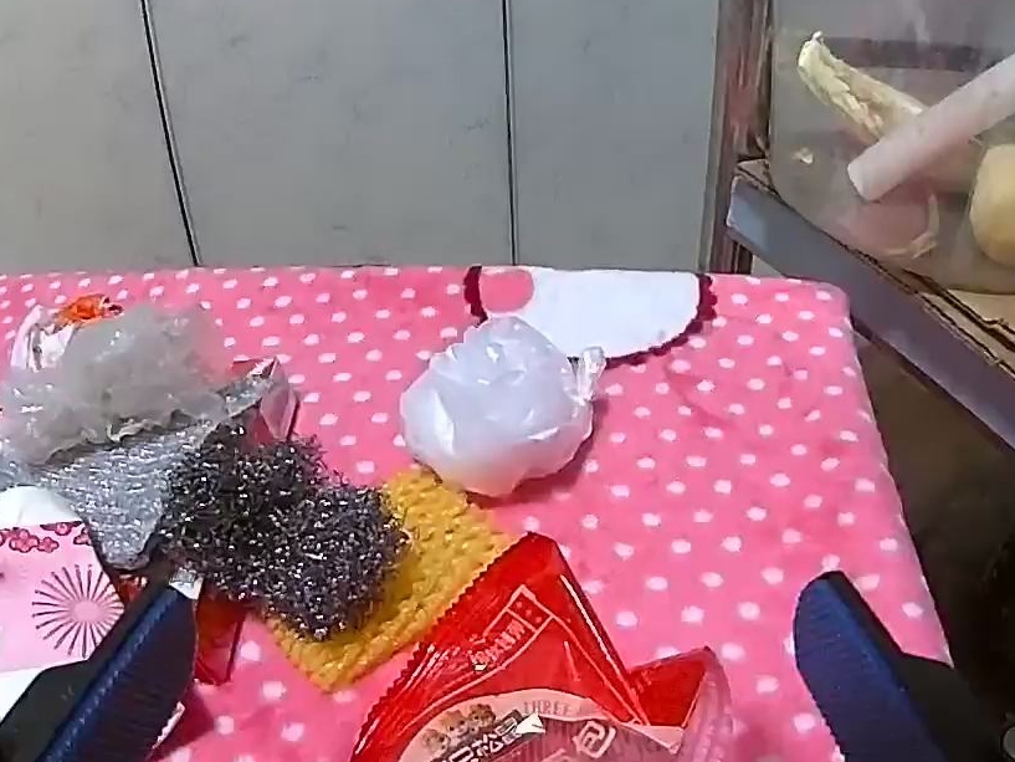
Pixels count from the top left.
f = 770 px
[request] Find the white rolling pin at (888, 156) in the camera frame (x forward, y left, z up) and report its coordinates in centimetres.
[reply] (35.7, -20.9, 11.4)
